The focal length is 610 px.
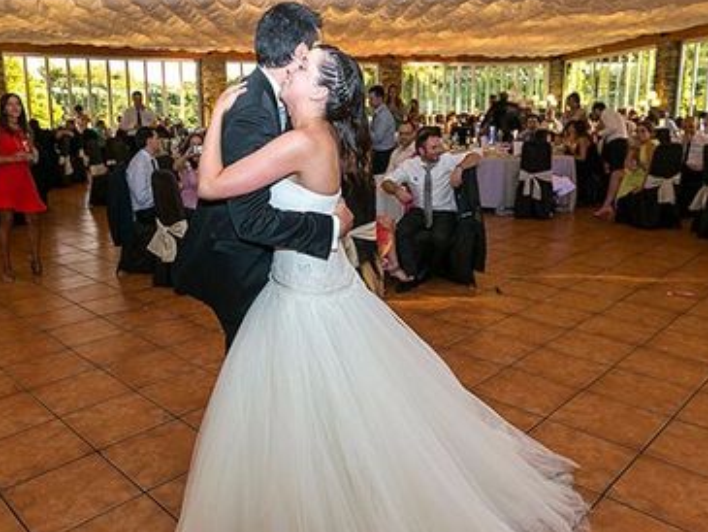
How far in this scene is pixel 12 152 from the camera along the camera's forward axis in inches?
185

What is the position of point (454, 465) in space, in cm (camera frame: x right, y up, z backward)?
(27, -55, -180)

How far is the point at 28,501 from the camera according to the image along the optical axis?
226cm

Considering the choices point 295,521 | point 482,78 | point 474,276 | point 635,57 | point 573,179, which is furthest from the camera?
point 482,78

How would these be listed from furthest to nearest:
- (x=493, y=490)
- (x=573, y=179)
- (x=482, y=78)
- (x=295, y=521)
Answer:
(x=482, y=78) > (x=573, y=179) > (x=493, y=490) > (x=295, y=521)

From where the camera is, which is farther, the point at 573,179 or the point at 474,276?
the point at 573,179

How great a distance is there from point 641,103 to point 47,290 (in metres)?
17.2

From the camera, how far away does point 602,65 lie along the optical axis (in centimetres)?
2035

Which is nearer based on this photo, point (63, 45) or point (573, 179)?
point (573, 179)

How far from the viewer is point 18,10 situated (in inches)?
349

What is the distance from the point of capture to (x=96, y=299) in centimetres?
458

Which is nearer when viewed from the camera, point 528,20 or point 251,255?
point 251,255

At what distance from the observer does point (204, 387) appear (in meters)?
3.17

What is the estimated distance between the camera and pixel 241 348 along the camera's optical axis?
174cm

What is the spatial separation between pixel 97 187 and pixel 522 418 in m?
7.97

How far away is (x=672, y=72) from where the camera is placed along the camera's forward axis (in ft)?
48.9

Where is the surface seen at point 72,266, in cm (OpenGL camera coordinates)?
(-264, 0, -552)

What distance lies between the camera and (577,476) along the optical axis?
8.29 ft

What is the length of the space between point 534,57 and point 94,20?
1651 cm

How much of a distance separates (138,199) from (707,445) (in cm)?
409

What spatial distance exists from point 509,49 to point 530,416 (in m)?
16.8

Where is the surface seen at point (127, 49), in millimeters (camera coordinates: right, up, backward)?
(-6083, 5790, -15522)

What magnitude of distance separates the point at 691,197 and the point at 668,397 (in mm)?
5264
